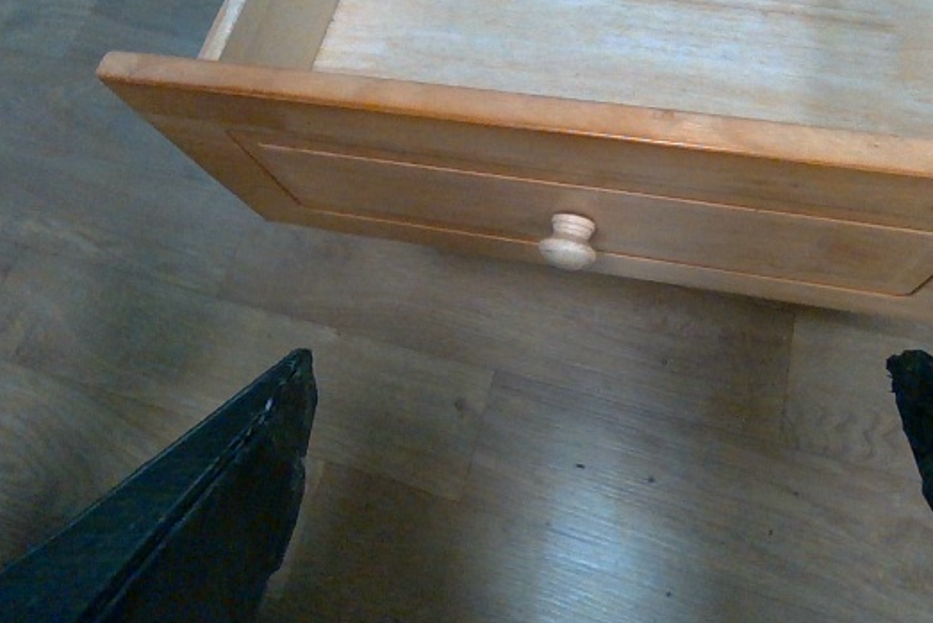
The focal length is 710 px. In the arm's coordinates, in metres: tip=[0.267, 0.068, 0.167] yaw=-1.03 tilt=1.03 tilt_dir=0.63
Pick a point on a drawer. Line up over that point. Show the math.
Drawer: at (641, 6)
Where the gripper would land: (636, 550)
Gap right in the image ≈ 0.022 m
Gap up in the image ≈ 0.250 m
Image right, in the arm's axes = (cos(yaw), sin(yaw)) = (cos(-1.03), sin(-1.03)) = (0.515, -0.857)
Image up, in the arm's axes = (-sin(yaw), cos(yaw)) = (0.857, 0.515)
Move = gap right · image right + gap up · image up = 0.022 · (0.515, -0.857) + 0.250 · (0.857, 0.515) = (0.226, 0.110) m
New position = tip + move = (0.267, 0.068) + (0.226, 0.110) = (0.493, 0.178) m
Length of the move = √(0.226² + 0.110²) = 0.251 m
Lined up before moving (within 0.02 m)? 0.251 ≥ 0.02, so no
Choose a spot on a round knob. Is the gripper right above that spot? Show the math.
Round knob: at (569, 241)
Where the gripper would land: (636, 550)
Gap right in the image ≈ -0.017 m
Gap up in the image ≈ 0.099 m
Image right, in the arm's axes = (cos(yaw), sin(yaw)) = (cos(-1.03), sin(-1.03)) = (0.515, -0.857)
Image up, in the arm's axes = (-sin(yaw), cos(yaw)) = (0.857, 0.515)
Move = gap right · image right + gap up · image up = -0.017 · (0.515, -0.857) + 0.099 · (0.857, 0.515) = (0.076, 0.066) m
New position = tip + move = (0.267, 0.068) + (0.076, 0.066) = (0.343, 0.134) m
Length of the move = √(0.076² + 0.066²) = 0.101 m
Lined up (within 0.02 m)? 0.101 ≥ 0.02, so no
